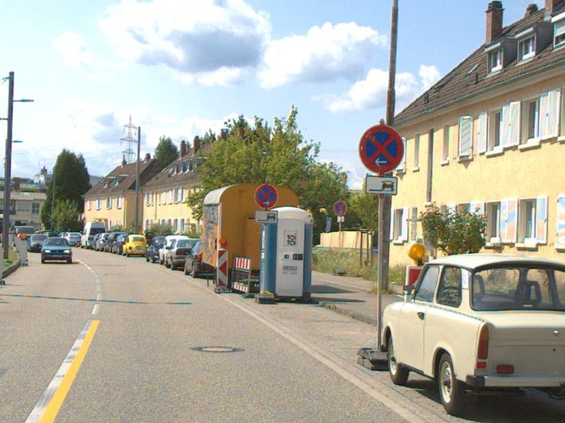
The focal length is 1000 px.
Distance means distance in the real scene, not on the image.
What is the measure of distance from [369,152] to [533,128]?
20088mm

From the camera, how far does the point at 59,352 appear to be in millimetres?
13537

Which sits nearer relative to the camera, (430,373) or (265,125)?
(430,373)

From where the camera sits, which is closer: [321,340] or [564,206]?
[321,340]

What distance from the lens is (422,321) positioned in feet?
33.0

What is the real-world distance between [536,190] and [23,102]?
33783mm

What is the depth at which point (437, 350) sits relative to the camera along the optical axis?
31.7 feet

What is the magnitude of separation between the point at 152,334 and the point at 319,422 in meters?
7.97

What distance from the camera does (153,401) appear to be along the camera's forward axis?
949cm

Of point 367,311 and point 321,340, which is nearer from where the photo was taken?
point 321,340

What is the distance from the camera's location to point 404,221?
42924 millimetres

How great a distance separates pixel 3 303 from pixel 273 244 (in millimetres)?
6898

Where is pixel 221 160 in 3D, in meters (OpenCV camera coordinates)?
(-4.76, -3.77, 77.66)

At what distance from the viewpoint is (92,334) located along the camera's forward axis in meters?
16.2

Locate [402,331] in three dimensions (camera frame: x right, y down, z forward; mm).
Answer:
(1287, 1239, 10883)

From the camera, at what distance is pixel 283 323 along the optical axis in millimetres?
18657

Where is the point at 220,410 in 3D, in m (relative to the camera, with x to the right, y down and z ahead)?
(-0.57, 1.72, 9.03)

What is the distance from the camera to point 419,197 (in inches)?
1623

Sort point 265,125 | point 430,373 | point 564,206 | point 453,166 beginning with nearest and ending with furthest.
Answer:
point 430,373
point 564,206
point 453,166
point 265,125

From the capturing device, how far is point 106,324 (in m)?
17.8

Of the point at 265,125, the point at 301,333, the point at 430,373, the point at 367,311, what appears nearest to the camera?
the point at 430,373

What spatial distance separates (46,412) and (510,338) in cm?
406

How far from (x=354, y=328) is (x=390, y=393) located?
7808 mm
